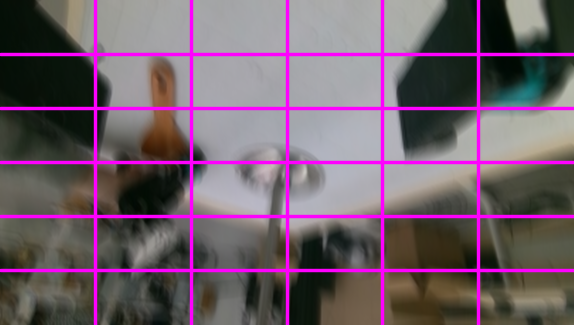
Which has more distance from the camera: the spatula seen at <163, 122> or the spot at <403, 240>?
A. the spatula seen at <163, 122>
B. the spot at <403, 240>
B
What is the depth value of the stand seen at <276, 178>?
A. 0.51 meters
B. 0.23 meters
A
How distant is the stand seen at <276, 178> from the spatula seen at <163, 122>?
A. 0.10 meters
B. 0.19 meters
B
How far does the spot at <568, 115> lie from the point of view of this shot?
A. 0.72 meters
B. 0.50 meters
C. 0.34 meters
C
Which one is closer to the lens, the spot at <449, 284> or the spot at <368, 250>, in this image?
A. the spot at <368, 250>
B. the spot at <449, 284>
B
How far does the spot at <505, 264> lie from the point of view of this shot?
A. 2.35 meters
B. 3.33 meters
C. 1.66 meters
C
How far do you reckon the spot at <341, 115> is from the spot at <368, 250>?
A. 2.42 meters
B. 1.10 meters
A
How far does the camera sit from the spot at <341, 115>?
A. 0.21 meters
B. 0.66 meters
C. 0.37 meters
C
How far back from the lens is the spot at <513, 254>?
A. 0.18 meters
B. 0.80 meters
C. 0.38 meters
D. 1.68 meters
D
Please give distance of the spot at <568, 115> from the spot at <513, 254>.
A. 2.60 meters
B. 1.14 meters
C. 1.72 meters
C
